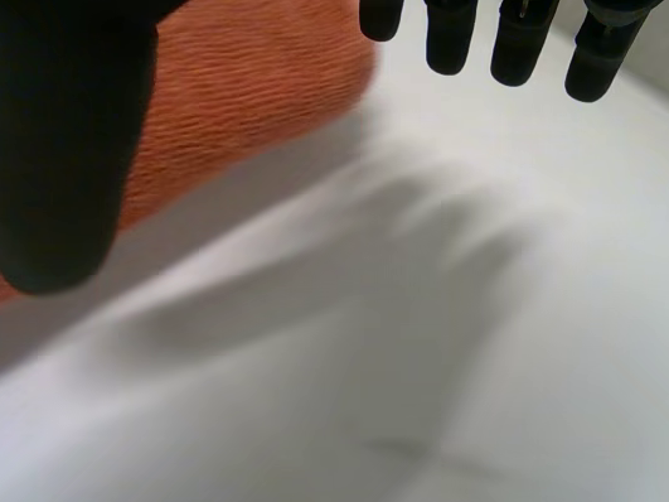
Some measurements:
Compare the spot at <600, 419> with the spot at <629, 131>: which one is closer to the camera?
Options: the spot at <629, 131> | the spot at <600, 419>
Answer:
the spot at <600, 419>
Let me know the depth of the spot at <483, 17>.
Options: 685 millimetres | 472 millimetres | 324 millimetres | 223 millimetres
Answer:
472 millimetres
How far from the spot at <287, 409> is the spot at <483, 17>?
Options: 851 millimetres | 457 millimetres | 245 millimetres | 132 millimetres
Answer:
457 millimetres
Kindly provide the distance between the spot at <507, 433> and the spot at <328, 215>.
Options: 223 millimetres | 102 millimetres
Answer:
102 millimetres
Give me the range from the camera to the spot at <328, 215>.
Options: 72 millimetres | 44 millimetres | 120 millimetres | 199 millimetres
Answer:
199 millimetres
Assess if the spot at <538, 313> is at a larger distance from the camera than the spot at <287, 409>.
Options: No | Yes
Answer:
Yes
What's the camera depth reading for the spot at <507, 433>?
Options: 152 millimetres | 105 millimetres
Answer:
152 millimetres
